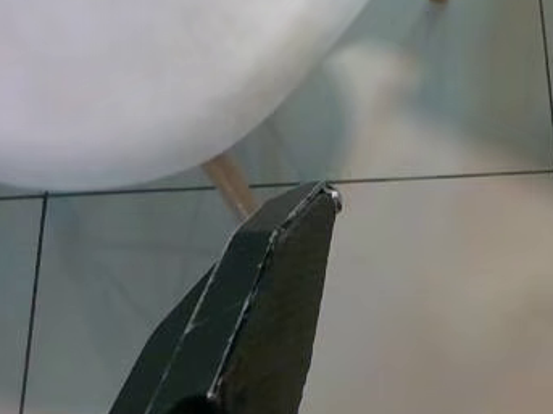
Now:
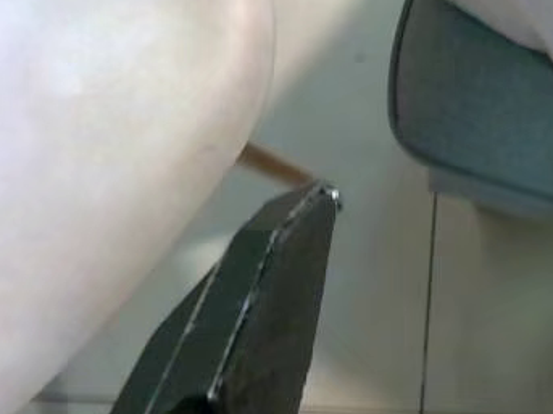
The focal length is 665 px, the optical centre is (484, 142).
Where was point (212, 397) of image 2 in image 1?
on the gripper
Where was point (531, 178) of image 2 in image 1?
out of view
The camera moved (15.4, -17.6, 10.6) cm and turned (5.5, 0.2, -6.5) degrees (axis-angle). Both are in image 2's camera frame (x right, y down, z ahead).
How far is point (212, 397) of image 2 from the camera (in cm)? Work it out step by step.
Same point in image 1: it moves with the camera, so can't triangulate
Estimated depth ~ 6.6 cm
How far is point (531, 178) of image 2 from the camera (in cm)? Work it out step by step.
Same point in image 1: out of view, so can't triangulate
Estimated depth ~ 42.5 cm
